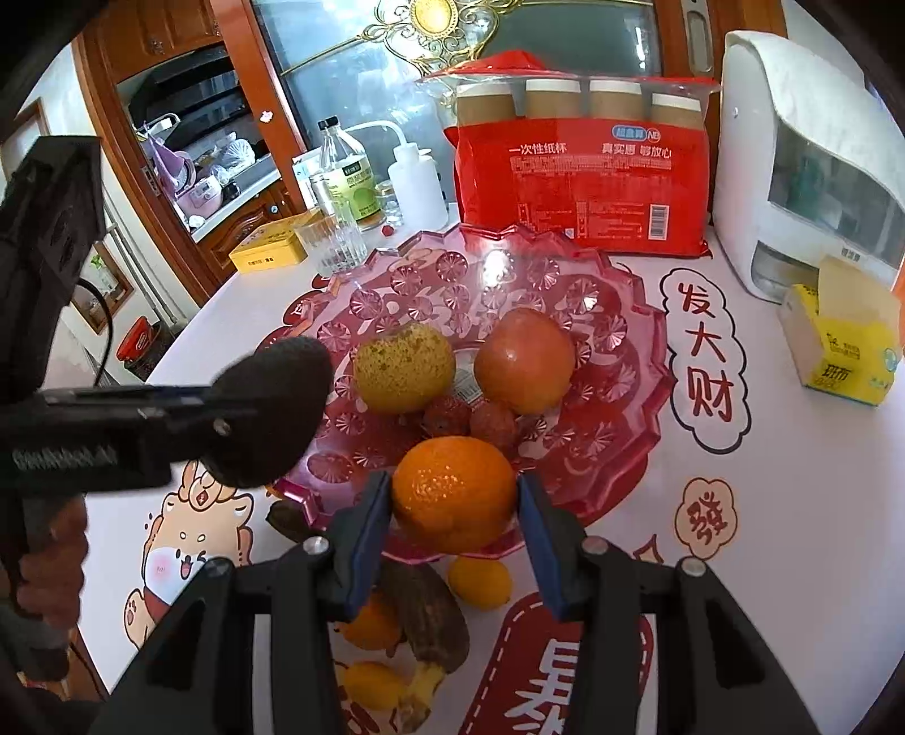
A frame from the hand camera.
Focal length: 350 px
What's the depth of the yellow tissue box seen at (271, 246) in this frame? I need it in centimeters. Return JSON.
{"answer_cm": 46.9}
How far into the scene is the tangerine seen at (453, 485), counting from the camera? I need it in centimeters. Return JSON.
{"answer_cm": 10.3}
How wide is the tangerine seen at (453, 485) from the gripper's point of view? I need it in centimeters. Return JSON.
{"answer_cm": 4.0}
